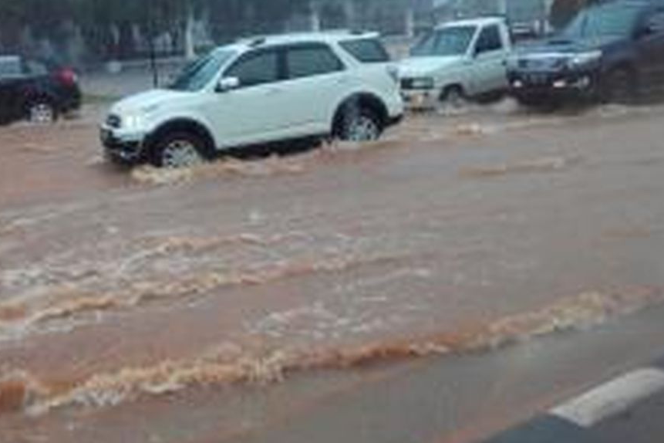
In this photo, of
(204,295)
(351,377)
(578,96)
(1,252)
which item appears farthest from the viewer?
(578,96)

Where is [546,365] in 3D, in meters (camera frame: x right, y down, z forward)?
(1.12, 0.75, 7.74)

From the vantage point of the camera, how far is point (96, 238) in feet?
44.3

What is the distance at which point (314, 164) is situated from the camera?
18.2 metres

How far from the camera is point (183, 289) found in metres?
10.6

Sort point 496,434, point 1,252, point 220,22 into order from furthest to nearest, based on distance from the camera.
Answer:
point 220,22 > point 1,252 > point 496,434

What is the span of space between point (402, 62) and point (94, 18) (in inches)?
1189

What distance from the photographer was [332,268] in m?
11.2

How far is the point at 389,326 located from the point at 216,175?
8860 millimetres

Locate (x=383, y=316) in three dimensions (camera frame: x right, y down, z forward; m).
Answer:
(0.32, 0.59, 9.27)

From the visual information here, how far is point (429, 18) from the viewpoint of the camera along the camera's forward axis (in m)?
79.0

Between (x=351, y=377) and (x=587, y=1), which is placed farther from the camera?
(x=587, y=1)

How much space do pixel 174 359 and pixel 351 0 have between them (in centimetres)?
6390

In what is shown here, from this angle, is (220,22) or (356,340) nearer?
(356,340)

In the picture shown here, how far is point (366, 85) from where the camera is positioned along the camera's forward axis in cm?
1966

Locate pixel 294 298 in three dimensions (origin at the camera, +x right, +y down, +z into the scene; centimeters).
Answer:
(-26, 53, 1009)

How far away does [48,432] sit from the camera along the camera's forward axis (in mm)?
7070

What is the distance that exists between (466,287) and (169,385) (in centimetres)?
295

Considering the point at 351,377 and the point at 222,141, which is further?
the point at 222,141

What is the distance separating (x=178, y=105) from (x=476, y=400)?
1143 centimetres

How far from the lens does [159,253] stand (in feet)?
40.3

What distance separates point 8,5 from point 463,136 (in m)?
33.5

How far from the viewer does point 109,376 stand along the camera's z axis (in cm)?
804
